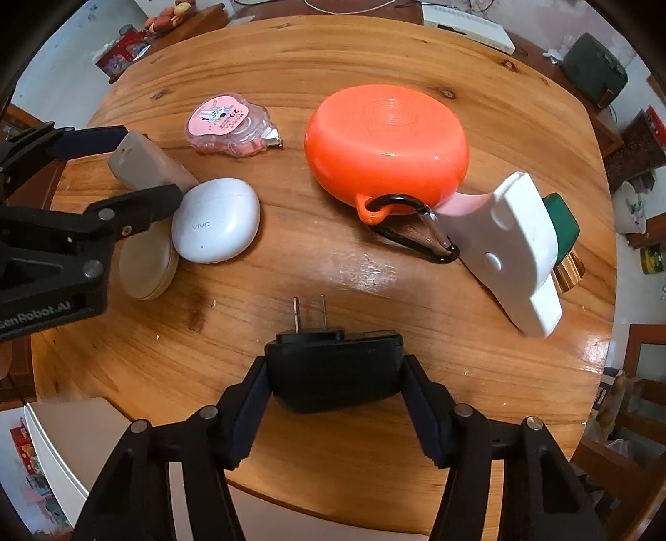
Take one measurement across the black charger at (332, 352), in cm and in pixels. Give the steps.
Actual size ≈ 5.7 cm
Opposite edges: (265, 358), (402, 346)
Apparent size = √((402 − 265)² + (358 − 346)²) = 138 px
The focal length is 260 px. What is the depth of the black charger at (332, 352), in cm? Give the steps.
Distance = focal length × actual size / apparent size = 260 × 5.7 / 138 = 10.7 cm
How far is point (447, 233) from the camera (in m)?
0.112
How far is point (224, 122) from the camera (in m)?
0.121
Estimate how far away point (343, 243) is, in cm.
12.8
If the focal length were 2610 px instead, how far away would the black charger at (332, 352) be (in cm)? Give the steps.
Distance = focal length × actual size / apparent size = 2610 × 5.7 / 138 = 107.8 cm
